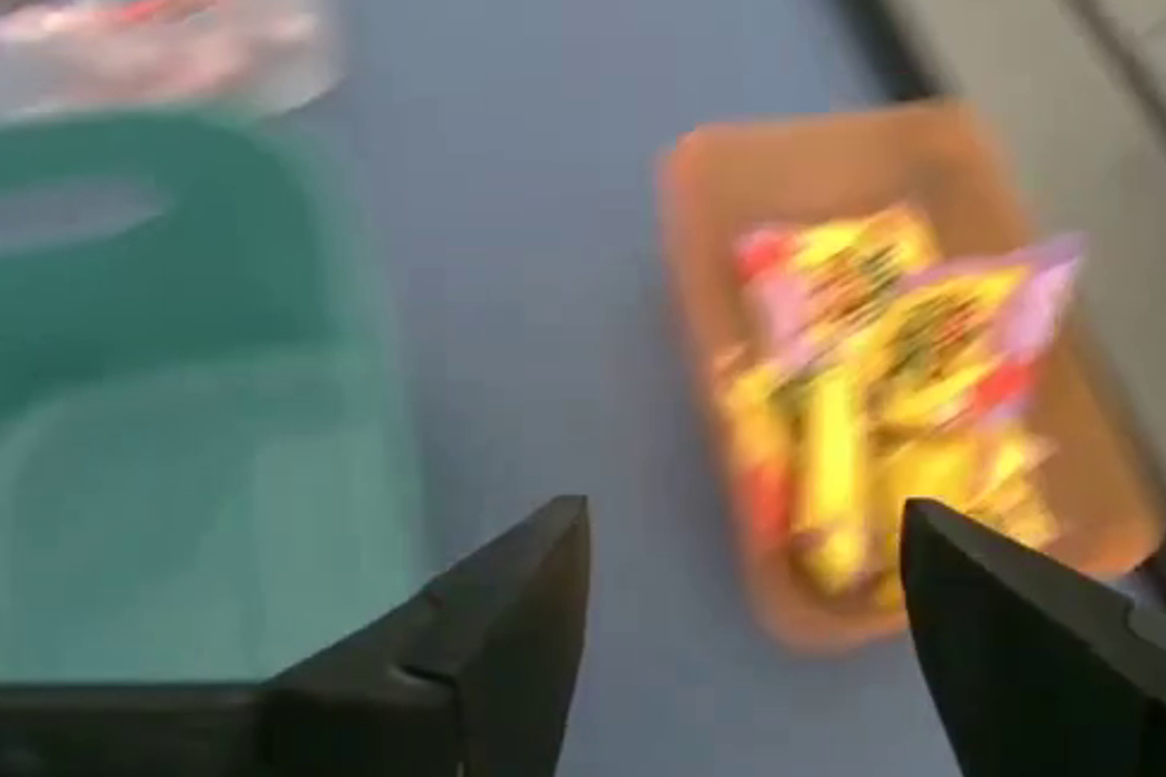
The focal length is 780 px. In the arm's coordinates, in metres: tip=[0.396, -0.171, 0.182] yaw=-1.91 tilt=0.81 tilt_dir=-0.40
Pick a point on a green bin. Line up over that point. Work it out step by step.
Green bin: at (168, 531)
Spot straight below the gripper: (682, 669)
Gap right in the picture: about -0.182 m
Gap up in the picture: about 0.043 m
Picture right, in the arm's axes = (cos(yaw), sin(yaw)) = (cos(-1.91), sin(-1.91)) = (-0.333, -0.943)
Picture up, in the arm's axes = (-sin(yaw), cos(yaw)) = (0.943, -0.333)
Move = gap right * picture right + gap up * picture up = -0.182 * (-0.333, -0.943) + 0.043 * (0.943, -0.333) = (0.101, 0.157) m
Goal = tip + move = (0.396, -0.171) + (0.101, 0.157) = (0.497, -0.014) m
Distance to move = sqrt(0.101^2 + 0.157^2) = 0.187 m
Lined up before the move (within 0.02 m)? 0.187 >= 0.02, so no
